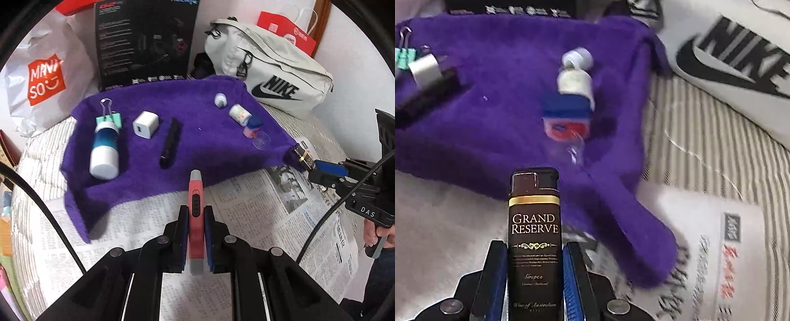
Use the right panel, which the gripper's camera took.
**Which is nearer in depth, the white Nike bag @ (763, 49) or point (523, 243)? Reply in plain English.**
That would be point (523, 243).

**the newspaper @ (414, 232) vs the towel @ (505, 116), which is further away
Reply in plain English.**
The towel, by depth.

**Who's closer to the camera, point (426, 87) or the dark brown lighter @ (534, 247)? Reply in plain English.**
Closer: the dark brown lighter @ (534, 247)

